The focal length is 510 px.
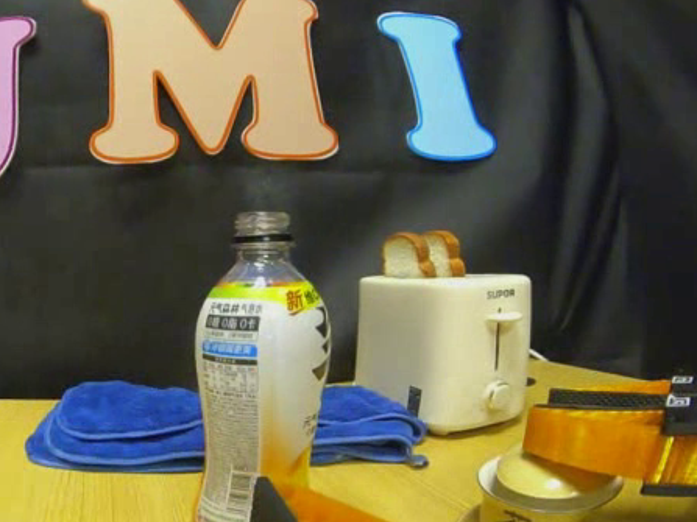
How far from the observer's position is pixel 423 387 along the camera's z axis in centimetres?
51.5

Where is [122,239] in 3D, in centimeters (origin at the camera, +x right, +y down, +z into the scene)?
(-33.1, -3.8, 68.2)

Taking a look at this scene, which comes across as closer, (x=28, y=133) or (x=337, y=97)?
(x=28, y=133)

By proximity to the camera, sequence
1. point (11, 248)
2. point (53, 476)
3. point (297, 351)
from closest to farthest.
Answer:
point (297, 351)
point (53, 476)
point (11, 248)

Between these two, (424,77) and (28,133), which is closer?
(28,133)

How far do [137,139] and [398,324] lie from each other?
0.49m

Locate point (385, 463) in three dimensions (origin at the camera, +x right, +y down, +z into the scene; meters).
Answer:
(0.051, 0.210, 0.442)

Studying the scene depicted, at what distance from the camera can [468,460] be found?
0.46 meters

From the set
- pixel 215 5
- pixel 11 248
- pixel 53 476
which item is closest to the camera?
pixel 53 476

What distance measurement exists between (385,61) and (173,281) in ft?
2.04

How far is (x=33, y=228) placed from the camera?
0.62m

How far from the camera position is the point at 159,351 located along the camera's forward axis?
0.70 meters

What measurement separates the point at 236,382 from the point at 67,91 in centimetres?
67.8

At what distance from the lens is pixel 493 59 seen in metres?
1.02

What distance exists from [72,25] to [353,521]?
87.3 centimetres

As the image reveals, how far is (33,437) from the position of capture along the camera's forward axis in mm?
397

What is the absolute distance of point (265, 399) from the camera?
22.7 centimetres

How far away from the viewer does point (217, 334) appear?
22.6cm

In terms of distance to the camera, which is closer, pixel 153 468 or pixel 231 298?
pixel 231 298

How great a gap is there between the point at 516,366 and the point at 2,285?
69.7 centimetres

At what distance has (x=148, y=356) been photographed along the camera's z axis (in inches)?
27.24

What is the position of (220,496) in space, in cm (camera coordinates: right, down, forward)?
(-5.7, 14.3, 23.5)

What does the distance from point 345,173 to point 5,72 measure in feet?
1.97
